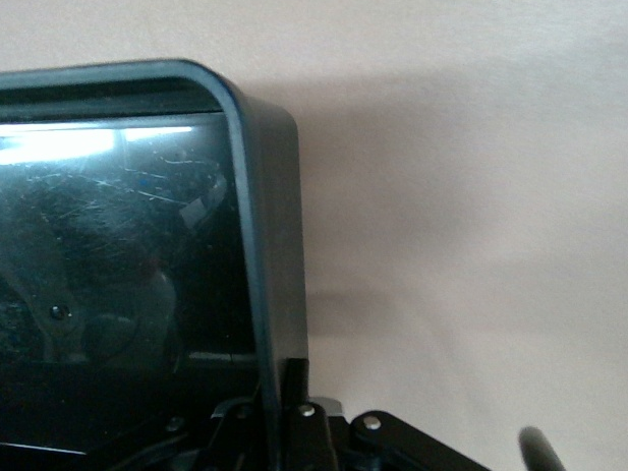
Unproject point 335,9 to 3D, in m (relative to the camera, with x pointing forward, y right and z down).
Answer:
(0.167, 0.009, -0.097)

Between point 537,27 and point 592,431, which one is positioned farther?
point 592,431

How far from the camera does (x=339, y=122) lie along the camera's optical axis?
0.599 ft

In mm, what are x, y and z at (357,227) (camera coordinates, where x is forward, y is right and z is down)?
(198, 22, -4)

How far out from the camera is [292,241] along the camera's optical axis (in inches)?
6.21

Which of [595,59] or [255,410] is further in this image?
[595,59]

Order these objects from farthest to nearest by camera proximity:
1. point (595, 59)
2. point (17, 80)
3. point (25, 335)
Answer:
point (25, 335)
point (595, 59)
point (17, 80)

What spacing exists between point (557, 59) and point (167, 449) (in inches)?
7.54

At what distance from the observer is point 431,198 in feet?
0.61

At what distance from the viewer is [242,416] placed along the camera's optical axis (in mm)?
114

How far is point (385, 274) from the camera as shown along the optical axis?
20.3 centimetres

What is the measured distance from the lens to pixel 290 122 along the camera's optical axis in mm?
163

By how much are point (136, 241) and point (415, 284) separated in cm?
14.5

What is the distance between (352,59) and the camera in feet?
0.57

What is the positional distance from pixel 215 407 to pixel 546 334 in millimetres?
180

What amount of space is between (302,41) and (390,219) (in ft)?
0.30

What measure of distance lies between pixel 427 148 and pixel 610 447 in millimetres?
185

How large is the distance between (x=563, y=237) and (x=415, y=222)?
65mm

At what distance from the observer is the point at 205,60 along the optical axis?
18.7cm

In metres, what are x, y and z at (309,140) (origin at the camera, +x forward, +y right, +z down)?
(0.188, -0.002, -0.045)

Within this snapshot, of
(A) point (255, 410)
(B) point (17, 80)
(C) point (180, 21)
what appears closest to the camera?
(B) point (17, 80)

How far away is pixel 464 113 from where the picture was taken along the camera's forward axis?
0.555 ft
